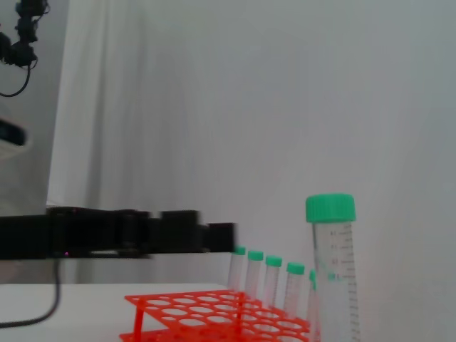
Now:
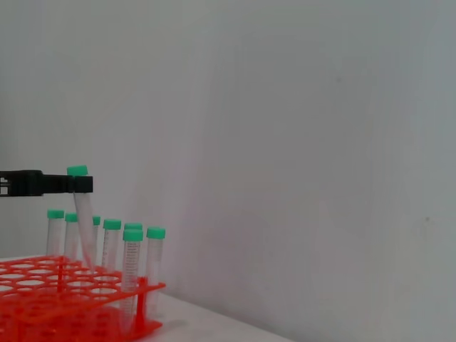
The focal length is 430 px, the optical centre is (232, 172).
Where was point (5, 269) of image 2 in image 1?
[191, 300]
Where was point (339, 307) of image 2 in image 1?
out of view
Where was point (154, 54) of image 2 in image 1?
[336, 93]
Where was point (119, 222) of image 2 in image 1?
[302, 267]
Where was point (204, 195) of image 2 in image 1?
[387, 245]
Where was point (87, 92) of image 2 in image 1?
[263, 130]
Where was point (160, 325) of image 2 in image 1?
out of view
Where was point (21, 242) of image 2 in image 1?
[191, 267]
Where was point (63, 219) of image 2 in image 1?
[245, 256]
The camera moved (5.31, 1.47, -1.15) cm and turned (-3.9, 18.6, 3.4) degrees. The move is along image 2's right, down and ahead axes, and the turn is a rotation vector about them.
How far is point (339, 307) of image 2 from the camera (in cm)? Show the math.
In image 1: out of view, so can't triangulate
Depth by eye ≈ 49.6 cm
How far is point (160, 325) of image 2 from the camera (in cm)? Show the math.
In image 1: out of view, so can't triangulate
Depth by eye ≈ 49.7 cm
